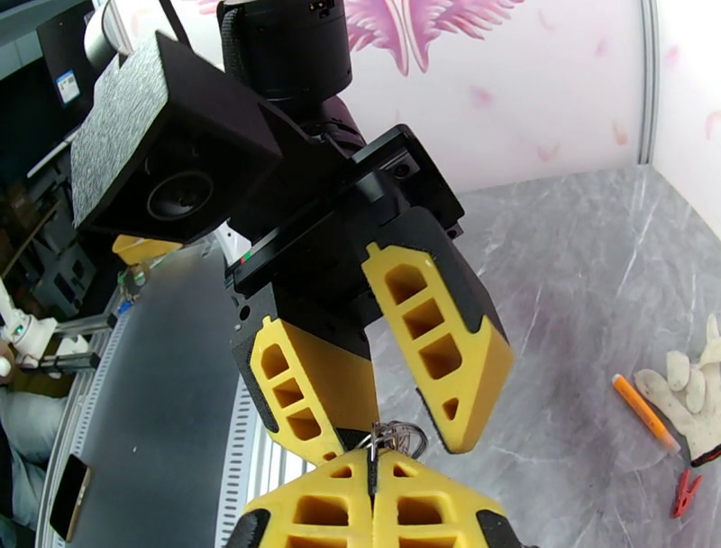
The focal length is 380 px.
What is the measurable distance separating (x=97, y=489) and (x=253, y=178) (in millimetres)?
609

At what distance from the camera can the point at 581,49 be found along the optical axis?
0.547m

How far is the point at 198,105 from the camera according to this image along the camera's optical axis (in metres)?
0.063

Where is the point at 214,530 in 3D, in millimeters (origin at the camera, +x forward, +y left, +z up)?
(341, 184, -301)

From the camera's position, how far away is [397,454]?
0.083 m

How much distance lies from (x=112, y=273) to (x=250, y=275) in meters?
2.789

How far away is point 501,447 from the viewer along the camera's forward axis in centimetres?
36.0

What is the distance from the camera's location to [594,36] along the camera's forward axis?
0.524 meters

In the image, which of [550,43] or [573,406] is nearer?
[573,406]

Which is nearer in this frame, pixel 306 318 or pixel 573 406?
pixel 306 318

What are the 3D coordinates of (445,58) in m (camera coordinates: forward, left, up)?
(0.584, -0.135, 0.388)

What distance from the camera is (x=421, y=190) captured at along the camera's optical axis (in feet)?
0.463

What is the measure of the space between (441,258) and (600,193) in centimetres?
67.9

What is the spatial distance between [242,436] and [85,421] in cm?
36.3

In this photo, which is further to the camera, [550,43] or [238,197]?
[550,43]

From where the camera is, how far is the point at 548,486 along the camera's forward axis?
31.1cm

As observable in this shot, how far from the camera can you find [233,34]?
0.127m
